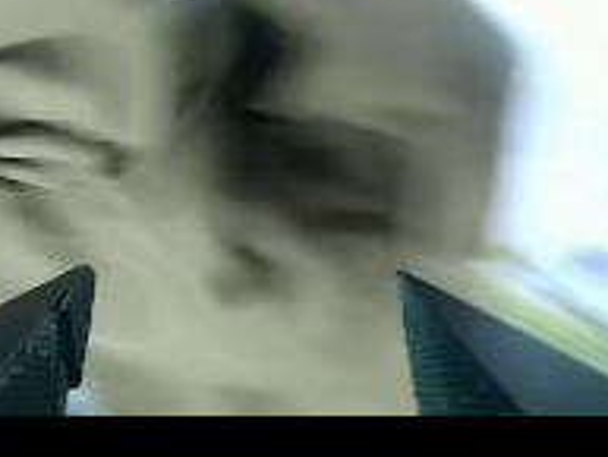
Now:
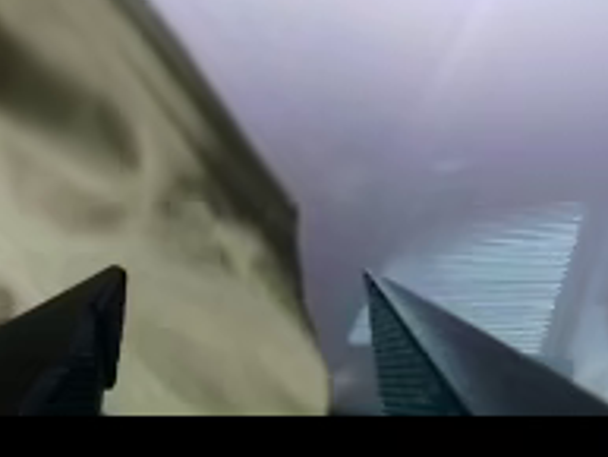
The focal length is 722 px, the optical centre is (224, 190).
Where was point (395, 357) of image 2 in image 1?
on the gripper
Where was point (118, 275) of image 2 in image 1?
on the gripper
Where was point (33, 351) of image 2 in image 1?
on the gripper
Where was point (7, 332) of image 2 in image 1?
on the gripper
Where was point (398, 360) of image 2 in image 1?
on the gripper
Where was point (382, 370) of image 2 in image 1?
on the gripper
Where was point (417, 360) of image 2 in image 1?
on the gripper
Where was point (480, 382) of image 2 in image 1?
on the gripper
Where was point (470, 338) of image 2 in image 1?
on the gripper
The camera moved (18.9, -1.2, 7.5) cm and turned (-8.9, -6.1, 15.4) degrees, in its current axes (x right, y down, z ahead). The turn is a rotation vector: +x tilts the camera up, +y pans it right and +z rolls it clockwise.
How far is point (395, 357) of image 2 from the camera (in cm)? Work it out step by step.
Same point in image 1: it moves with the camera, so can't triangulate
Estimated depth ≈ 14.3 cm
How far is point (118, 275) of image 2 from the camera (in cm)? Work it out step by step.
Same point in image 1: it moves with the camera, so can't triangulate
Estimated depth ≈ 15.9 cm
